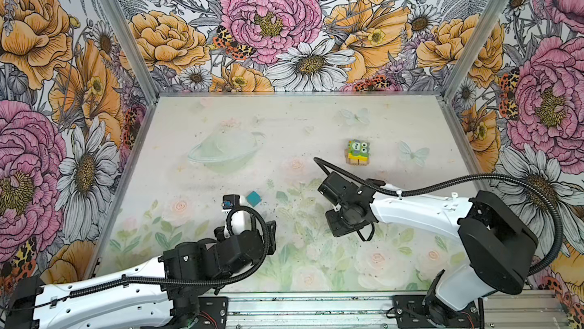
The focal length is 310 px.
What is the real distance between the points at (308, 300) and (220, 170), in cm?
46.5
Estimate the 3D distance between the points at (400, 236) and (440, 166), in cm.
29.5
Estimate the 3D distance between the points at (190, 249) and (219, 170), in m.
0.472
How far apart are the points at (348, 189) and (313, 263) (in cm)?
27.0
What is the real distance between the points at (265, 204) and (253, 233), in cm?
34.9
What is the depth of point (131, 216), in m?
0.910
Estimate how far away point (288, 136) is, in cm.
112.0
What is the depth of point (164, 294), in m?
0.506
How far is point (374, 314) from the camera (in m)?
0.770
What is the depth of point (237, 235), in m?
0.564
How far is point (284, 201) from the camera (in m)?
0.948
